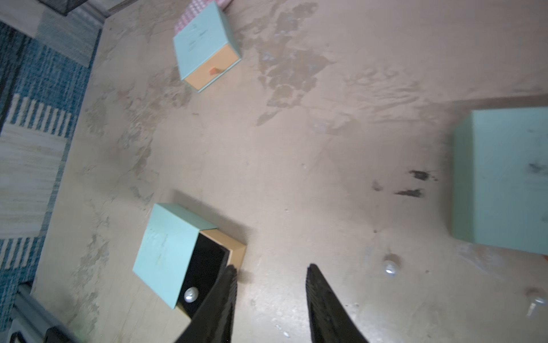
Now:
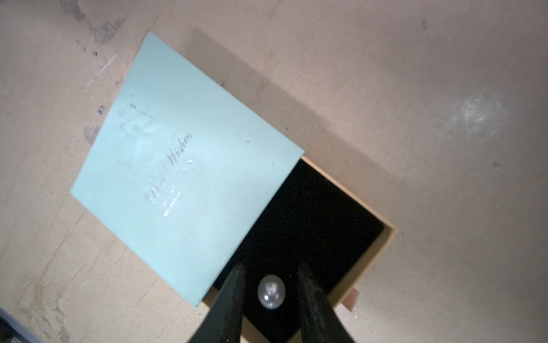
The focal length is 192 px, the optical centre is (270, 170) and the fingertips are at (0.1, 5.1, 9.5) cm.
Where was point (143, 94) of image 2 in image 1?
[154, 223]
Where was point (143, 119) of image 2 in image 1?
[154, 233]
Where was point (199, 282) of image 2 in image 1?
[173, 295]
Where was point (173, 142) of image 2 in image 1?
[162, 239]
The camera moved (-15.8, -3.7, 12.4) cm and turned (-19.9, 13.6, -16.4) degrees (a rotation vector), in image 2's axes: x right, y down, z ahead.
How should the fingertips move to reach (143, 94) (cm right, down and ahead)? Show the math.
Same point in image 1: (154, 223)
Lens distortion: small
Without the rotation = (154, 223) rotated by (19.9, -13.6, 16.4) degrees = (78, 110)
Parallax in x = 78 - 143 = -65 px
Pixels from centre = 78 - 270 = -192 px
Depth = (focal length * move right - pixels from centre * move ahead) / parallax = (192 * (-15.8) - (-192) * 12.4) / (-65) = (-3033.6 - (-2380.8)) / (-65) = -652.8 / (-65) = 10.0 cm
Right of the camera ~ -6.6 cm
Down from the camera ~ -3.7 cm
From the fingertips = (right, down, depth) - fingertips = (-6.6, -3.7, 10.0) - (0.1, 5.1, 9.5) = (-6.7, -8.8, 0.5) cm
Would the fingertips close on that exact spot? no
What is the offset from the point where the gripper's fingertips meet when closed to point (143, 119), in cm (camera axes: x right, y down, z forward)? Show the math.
Same point in image 1: (154, 233)
Lens distortion: small
Without the rotation = (154, 233) rotated by (19.9, -13.6, 16.4) degrees = (78, 122)
Parallax in x = 78 - 143 = -65 px
Pixels from centre = 78 - 270 = -192 px
Depth = (focal length * move right - pixels from centre * move ahead) / parallax = (192 * (-15.8) - (-192) * 12.4) / (-65) = (-3033.6 - (-2380.8)) / (-65) = -652.8 / (-65) = 10.0 cm
Right of the camera ~ -6.6 cm
Down from the camera ~ -2.5 cm
From the fingertips = (right, down, depth) - fingertips = (-6.6, -2.5, 10.0) - (0.1, 5.1, 9.5) = (-6.7, -7.6, 0.5) cm
Would the fingertips close on that exact spot? no
